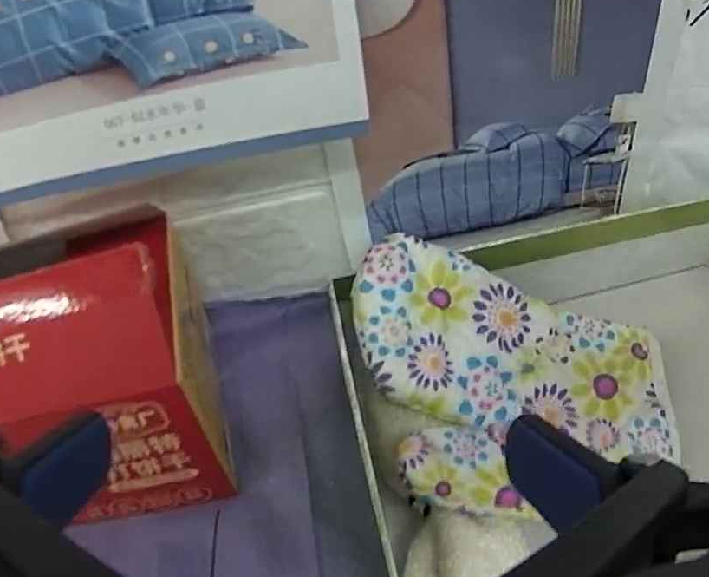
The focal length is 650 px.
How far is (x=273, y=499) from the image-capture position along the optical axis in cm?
33.8

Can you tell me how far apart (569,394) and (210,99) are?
9.41 inches

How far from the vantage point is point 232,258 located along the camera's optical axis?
0.394 m

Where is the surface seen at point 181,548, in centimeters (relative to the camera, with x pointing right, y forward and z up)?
(-9.1, 31.9, -14.0)

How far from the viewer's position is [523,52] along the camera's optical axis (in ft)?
1.028

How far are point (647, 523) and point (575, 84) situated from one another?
0.995 ft

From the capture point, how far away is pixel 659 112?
35.1 cm

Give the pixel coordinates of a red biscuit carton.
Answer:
[9, 381]

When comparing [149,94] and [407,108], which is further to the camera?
[407,108]

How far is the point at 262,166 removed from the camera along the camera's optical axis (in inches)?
13.97

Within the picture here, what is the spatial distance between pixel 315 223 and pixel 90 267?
169 mm

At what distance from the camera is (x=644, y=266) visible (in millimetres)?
402

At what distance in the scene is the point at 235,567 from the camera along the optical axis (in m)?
0.311

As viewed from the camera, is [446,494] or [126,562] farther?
[126,562]

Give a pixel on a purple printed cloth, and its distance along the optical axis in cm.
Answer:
(278, 433), 36.5 cm

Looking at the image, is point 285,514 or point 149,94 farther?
point 285,514

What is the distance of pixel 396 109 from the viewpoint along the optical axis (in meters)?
0.340

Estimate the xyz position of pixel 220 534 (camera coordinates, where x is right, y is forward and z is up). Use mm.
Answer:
(-70, 325, -132)

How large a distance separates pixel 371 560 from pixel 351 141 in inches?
8.85
